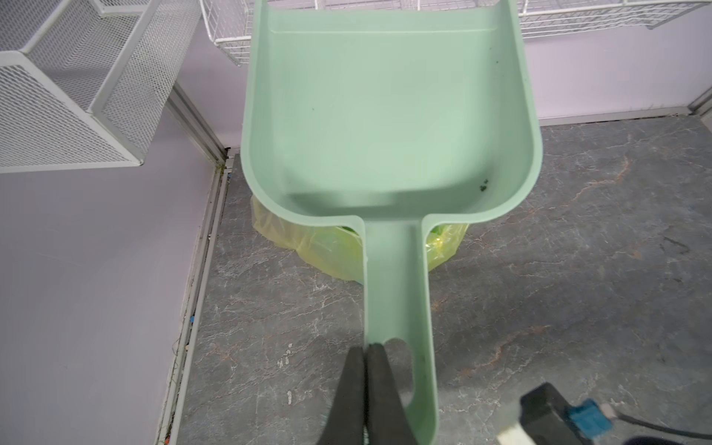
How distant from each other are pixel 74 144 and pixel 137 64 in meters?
0.087

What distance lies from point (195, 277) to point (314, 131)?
18.91 inches

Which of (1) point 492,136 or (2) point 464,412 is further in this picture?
(2) point 464,412

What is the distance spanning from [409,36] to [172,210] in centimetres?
52.7

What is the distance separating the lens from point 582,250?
1.527 ft

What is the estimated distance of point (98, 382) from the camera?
1.118 feet

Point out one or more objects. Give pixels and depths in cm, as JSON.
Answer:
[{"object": "pale green dustpan", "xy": [388, 115], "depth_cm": 14.9}, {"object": "yellowish bag", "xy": [308, 243], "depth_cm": 24.3}]

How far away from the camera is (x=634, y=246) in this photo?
0.463m

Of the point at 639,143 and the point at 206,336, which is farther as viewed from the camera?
the point at 639,143

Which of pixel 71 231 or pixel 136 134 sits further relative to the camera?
pixel 71 231

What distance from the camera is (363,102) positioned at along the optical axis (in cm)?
14.9

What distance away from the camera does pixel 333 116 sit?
14.9 cm

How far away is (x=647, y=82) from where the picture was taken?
0.552m

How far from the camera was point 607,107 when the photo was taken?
0.598 metres

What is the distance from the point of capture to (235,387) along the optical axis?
401 millimetres

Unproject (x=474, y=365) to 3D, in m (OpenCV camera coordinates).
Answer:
(0.180, 0.217, 0.397)

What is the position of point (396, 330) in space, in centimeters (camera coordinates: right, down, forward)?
(1.4, 4.1, 9.9)

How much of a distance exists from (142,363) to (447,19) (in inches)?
22.70
